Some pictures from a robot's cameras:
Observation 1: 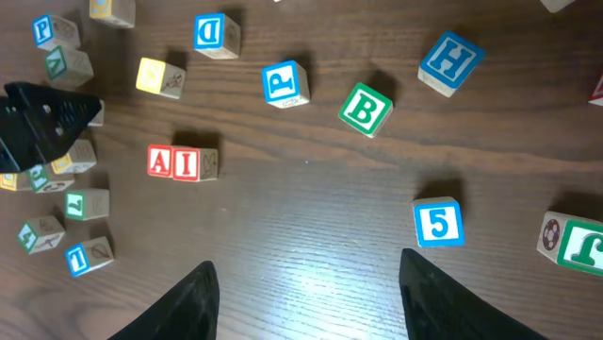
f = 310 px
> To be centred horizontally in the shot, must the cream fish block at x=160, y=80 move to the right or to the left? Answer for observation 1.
right
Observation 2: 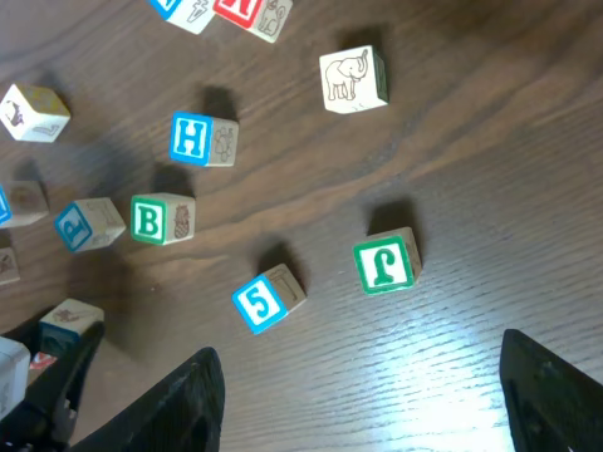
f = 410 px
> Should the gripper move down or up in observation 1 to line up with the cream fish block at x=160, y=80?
up
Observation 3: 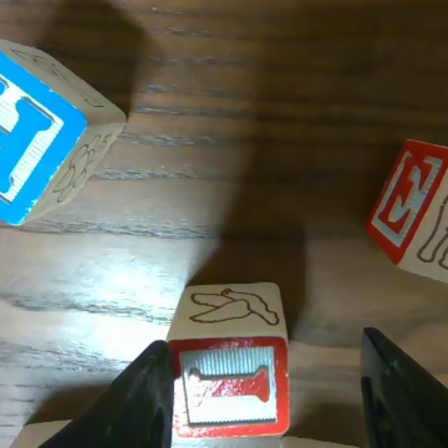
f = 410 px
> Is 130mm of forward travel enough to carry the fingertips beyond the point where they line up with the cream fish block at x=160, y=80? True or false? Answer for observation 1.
false
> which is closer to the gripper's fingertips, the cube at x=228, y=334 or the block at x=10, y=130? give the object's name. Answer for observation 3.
cube
